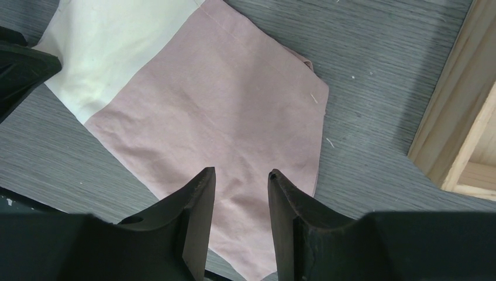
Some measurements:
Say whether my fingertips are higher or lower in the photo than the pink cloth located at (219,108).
The fingertips are lower in the photo.
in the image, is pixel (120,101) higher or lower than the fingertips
Pixel (120,101) is higher in the image.
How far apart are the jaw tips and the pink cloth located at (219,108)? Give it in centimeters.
That's about 7.3 cm.
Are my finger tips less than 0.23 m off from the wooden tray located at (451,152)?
yep
